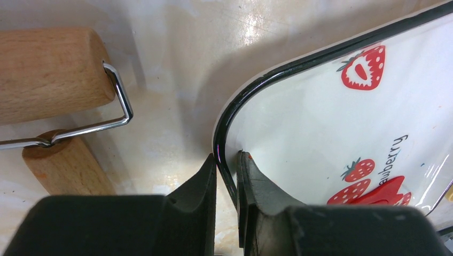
[INFO] end effector lateral offset to the rolling pin at (55,82): left: 5.4 centimeters
[INFO] range to the white strawberry-printed tray at (340,121): 16.4 centimeters
[INFO] distance camera to the rolling pin at (55,82): 7.1 centimeters
